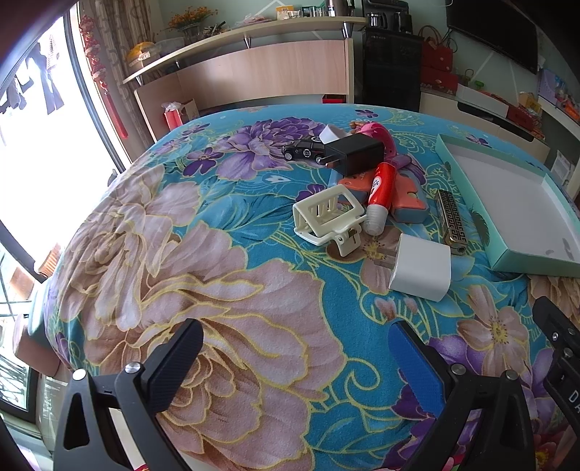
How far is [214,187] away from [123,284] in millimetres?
156

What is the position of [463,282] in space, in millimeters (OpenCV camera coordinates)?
(140, 22, 146)

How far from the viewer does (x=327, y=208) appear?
173 millimetres

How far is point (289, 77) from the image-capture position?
1.098m

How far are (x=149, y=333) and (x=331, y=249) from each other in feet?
0.559

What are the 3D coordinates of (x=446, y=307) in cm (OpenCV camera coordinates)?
(11.4, 3.9, 13.6)

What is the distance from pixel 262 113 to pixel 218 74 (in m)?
1.268

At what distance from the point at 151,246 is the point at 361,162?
0.778ft

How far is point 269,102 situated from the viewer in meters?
1.411

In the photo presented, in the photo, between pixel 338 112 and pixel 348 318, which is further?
pixel 338 112

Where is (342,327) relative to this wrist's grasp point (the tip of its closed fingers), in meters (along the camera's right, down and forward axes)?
(0.032, 0.013, 0.009)

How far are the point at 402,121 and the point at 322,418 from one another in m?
0.459

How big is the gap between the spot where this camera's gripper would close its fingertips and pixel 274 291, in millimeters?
34

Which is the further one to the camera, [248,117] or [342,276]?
[248,117]

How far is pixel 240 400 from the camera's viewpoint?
11.7 cm

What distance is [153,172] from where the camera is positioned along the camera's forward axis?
0.947 feet

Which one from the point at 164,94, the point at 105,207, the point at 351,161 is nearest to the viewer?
the point at 351,161

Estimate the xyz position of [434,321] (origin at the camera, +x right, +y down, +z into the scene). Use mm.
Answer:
(100, 47, 132)

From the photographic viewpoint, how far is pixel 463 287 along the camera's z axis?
143mm

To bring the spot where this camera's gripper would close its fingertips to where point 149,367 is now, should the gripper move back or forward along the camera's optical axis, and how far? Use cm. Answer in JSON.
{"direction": "back", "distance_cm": 6.6}

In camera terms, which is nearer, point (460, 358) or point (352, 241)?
point (460, 358)

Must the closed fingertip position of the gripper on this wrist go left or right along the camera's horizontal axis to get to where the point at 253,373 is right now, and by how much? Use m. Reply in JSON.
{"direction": "left", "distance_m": 0.026}

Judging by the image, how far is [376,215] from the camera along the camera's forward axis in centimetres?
17.7

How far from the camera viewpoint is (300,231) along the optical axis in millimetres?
188

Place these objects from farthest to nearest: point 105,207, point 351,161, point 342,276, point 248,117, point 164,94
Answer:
point 164,94, point 248,117, point 105,207, point 351,161, point 342,276

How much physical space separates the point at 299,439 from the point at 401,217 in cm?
19.6

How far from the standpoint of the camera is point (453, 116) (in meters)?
0.913
